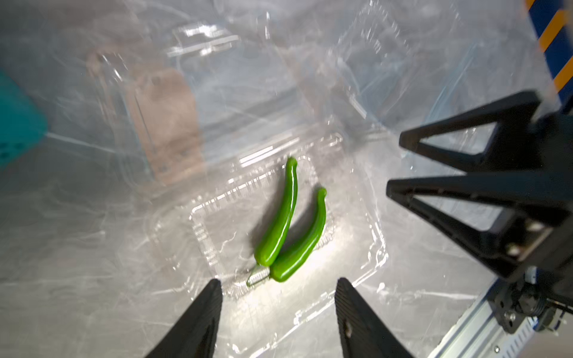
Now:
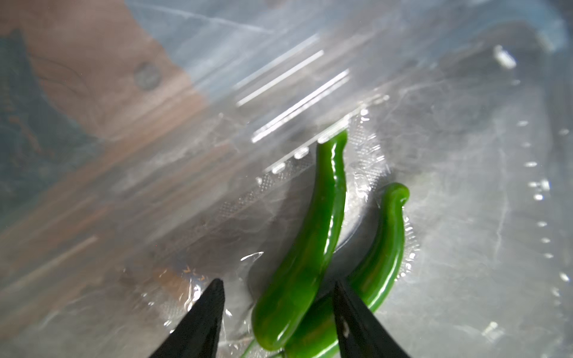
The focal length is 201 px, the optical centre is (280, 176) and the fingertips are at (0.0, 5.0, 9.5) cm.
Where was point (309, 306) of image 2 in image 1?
[285, 246]
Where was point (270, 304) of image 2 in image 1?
[264, 240]
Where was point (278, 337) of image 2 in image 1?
[269, 257]
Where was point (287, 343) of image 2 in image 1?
[273, 266]
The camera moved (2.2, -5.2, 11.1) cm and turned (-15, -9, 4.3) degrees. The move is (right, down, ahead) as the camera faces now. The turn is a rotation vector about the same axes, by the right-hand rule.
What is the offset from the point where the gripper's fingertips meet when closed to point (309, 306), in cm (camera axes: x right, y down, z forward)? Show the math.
In image 1: (285, 246)
Lens distortion: small
Corrected for the turn = (285, 246) rotated by (15, 9, -4.3) degrees = (319, 190)
Shift in y = 190 - 306 = -116 px
Pixels from centre = 190 - 176 = 14 px
Depth = (focal length * move down - pixels from centre * move ahead) / shift = (201 * (-5.2) - 14 * 11.1) / (-116) = (-1045.2 - 155.4) / (-116) = -1200.6 / (-116) = 10.3 cm
Right of the camera: about 1.5 cm
Down from the camera: about 6.3 cm
From the fingertips = (right, down, depth) - fingertips = (1.5, 6.3, 10.3) - (0.0, 5.0, 9.5) = (1.5, 1.3, 0.8) cm
Would closing now pinch that exact spot? maybe
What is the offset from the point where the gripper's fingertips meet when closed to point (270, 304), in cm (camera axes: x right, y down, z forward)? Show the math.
In image 1: (264, 240)
Lens distortion: small
Corrected for the turn = (264, 240) rotated by (15, 9, -4.3) degrees = (298, 185)
Shift in y = 185 - 304 = -119 px
Pixels from centre = 185 - 176 = 9 px
Depth = (focal length * move down - pixels from centre * move ahead) / shift = (201 * (-5.2) - 9 * 11.1) / (-119) = (-1045.2 - 99.9) / (-119) = -1145.1 / (-119) = 9.6 cm
Right of the camera: about -0.5 cm
Down from the camera: about 5.8 cm
From the fingertips = (right, down, depth) - fingertips = (-0.5, 5.8, 9.6) - (0.0, 5.0, 9.5) = (-0.5, 0.8, 0.1) cm
Would closing now pinch that exact spot? yes
